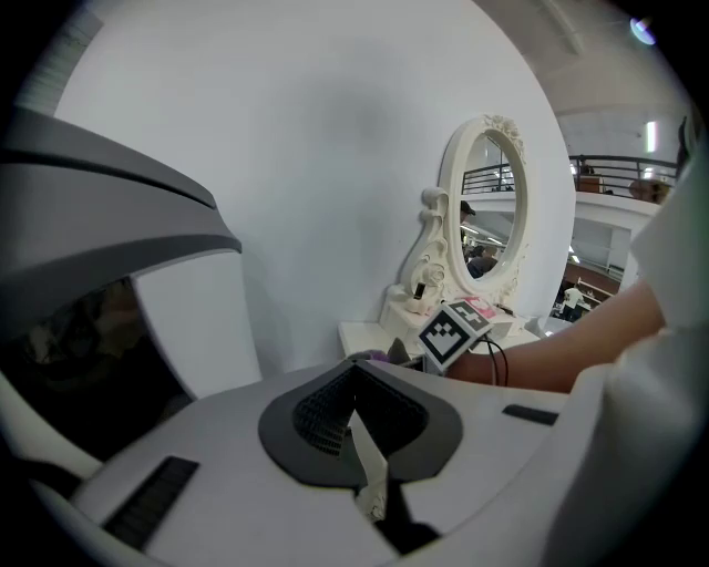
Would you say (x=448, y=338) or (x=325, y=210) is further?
(x=325, y=210)

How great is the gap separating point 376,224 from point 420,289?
8.13 inches

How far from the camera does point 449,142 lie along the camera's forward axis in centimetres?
36.9

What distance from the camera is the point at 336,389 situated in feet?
0.27

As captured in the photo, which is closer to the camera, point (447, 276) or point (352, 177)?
point (352, 177)

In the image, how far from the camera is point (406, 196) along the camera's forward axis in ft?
1.34

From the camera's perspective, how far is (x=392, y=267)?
46.5 cm

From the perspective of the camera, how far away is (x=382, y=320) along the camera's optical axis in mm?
489

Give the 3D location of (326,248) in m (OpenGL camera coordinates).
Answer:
(-0.066, 0.082, -0.406)

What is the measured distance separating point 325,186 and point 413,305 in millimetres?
357

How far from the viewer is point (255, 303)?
0.40m

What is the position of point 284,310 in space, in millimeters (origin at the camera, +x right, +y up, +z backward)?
(-183, -77, -424)

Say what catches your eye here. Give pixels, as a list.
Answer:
- cloth (376, 358)

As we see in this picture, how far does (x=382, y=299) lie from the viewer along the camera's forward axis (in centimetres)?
48.9

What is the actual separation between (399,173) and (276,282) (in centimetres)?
42.4

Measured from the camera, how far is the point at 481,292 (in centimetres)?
53.6

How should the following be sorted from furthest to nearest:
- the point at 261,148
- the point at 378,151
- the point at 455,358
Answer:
the point at 378,151, the point at 261,148, the point at 455,358

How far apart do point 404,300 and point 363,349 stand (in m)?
0.17
